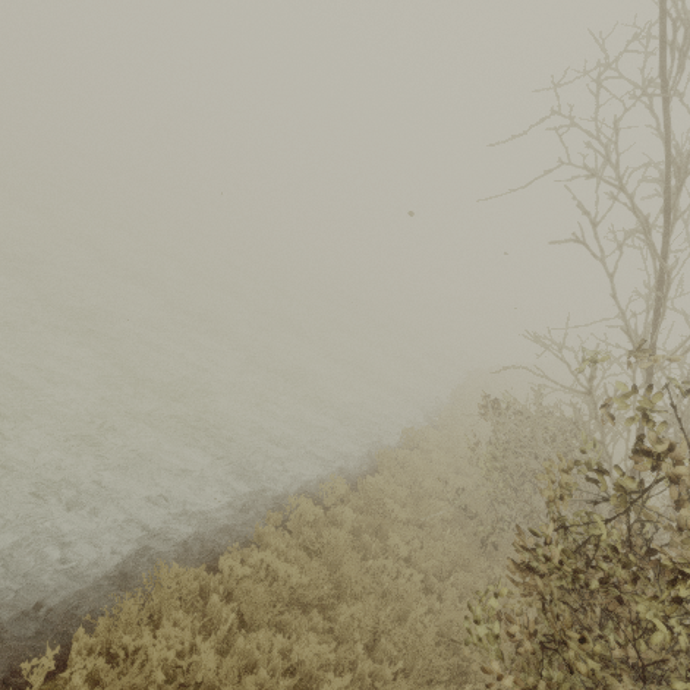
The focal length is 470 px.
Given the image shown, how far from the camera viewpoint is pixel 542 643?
459cm

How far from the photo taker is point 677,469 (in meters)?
3.48

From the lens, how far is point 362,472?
40.5ft

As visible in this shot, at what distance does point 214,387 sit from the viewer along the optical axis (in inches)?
574

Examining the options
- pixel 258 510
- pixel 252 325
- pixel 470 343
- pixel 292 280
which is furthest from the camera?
pixel 470 343

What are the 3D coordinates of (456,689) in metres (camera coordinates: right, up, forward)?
(1.65, -5.09, 7.38)

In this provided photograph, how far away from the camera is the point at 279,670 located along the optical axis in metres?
6.29

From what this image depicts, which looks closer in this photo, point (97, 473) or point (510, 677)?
point (510, 677)

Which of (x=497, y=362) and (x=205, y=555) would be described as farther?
(x=497, y=362)

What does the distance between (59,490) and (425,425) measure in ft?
39.5

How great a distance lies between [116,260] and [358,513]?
1987 centimetres

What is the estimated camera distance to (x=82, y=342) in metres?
14.1

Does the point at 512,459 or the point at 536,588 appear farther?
the point at 512,459

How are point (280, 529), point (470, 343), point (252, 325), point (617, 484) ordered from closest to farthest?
1. point (617, 484)
2. point (280, 529)
3. point (252, 325)
4. point (470, 343)

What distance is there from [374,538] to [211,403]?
6433 mm

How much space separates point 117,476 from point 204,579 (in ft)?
9.95

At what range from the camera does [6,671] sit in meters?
5.28

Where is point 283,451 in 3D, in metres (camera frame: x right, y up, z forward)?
(-1.57, -2.68, 12.08)

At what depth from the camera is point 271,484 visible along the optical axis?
1049cm
